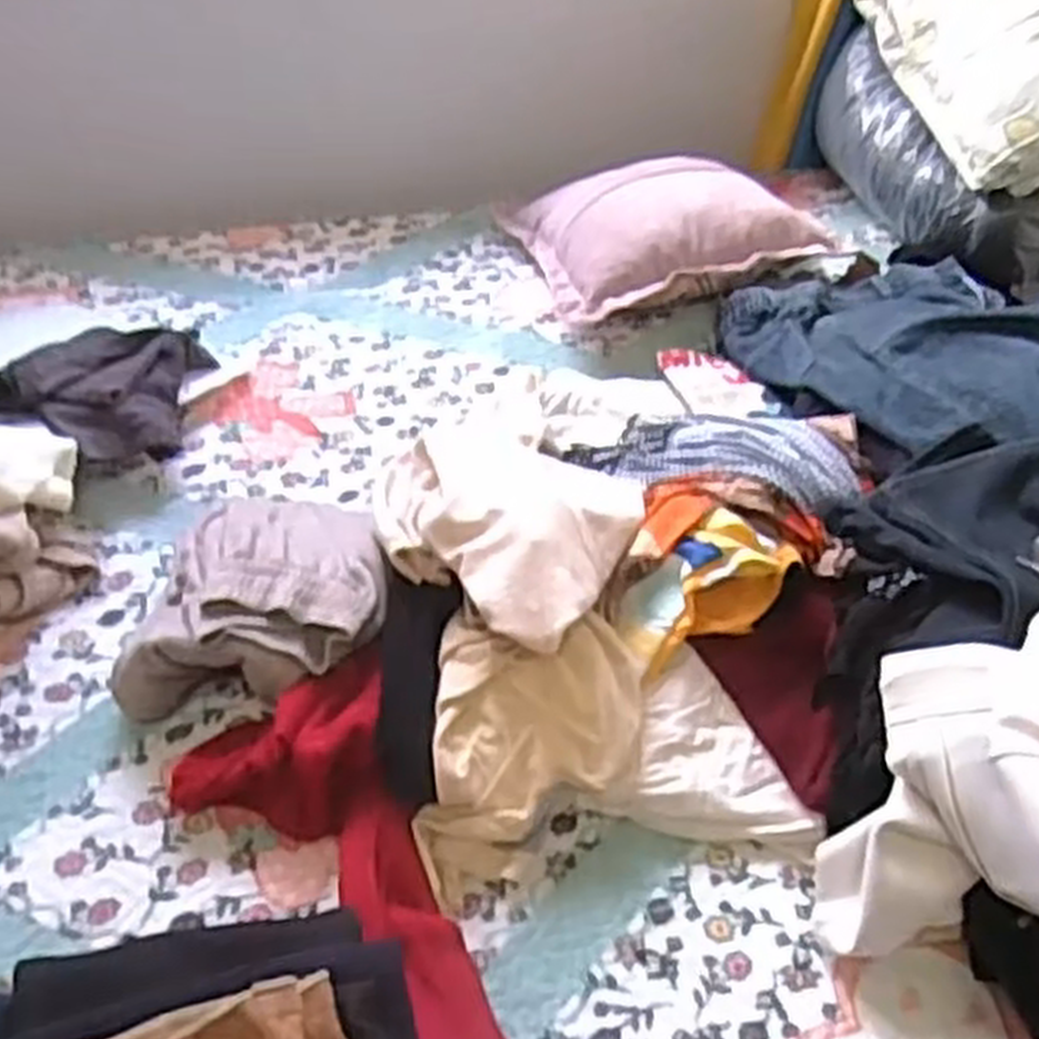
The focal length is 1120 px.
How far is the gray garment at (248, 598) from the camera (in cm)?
109.6
